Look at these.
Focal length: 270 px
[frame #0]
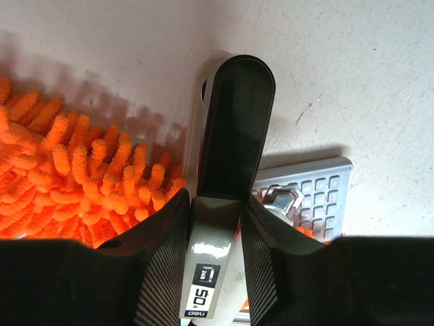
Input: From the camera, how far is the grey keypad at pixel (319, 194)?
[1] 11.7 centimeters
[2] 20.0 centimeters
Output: [2]
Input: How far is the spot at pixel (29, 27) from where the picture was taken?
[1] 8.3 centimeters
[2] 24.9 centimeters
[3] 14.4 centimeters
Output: [3]
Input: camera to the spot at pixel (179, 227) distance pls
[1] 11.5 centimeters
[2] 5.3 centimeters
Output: [1]
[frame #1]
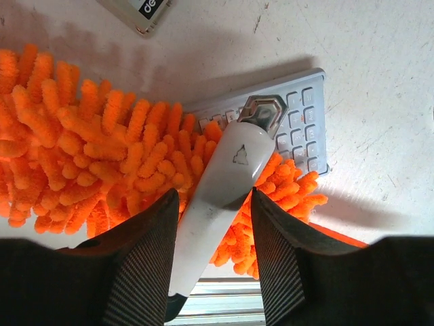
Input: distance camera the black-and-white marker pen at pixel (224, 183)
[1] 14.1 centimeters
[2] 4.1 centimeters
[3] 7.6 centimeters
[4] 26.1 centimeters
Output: [1]
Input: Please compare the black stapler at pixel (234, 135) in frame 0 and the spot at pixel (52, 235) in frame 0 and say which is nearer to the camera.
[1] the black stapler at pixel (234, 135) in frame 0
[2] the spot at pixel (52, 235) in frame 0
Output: [1]
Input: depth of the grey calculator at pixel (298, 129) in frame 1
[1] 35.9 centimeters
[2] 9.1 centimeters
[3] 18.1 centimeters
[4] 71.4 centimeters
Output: [3]
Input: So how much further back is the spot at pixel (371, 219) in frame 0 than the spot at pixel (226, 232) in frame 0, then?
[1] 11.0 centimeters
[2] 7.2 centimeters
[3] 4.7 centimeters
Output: [1]
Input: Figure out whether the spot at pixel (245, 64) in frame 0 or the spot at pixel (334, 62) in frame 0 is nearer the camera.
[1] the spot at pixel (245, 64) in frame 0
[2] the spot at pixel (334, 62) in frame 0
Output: [1]
